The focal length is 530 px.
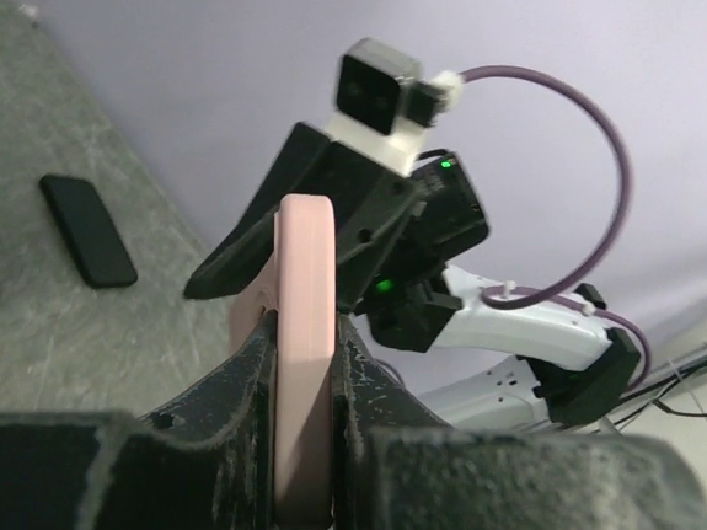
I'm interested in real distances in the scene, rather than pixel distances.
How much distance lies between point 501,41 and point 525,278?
35.5cm

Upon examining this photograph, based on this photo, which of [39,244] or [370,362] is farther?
[39,244]

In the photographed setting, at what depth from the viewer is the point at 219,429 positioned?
0.071 metres

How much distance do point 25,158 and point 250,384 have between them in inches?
25.27

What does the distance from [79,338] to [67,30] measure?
0.558 m

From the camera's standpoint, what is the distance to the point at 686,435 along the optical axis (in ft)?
3.480

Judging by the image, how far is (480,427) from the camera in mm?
566

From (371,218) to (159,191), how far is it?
621 millimetres

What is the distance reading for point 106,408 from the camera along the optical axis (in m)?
0.509

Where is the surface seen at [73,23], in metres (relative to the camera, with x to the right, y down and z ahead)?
(-0.441, -0.379, 0.809)

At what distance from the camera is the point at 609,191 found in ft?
2.599

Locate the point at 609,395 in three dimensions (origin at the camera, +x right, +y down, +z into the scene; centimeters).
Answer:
(25.0, 12.8, 52.8)

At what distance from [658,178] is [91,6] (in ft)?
2.949

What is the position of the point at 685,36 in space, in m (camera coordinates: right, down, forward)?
(0.454, -0.313, 0.732)

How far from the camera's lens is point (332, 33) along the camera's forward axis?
2.502ft

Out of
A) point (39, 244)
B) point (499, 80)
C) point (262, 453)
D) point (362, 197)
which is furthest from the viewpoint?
point (499, 80)

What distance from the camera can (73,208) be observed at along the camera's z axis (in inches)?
23.92

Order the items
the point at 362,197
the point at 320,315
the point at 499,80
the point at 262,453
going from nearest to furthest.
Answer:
the point at 262,453 < the point at 320,315 < the point at 362,197 < the point at 499,80

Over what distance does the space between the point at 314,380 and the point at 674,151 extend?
0.847 metres

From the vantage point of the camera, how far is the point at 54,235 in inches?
22.57

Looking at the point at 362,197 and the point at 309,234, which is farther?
the point at 362,197

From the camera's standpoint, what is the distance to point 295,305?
0.356ft

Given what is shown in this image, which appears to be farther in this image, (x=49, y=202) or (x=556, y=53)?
(x=556, y=53)
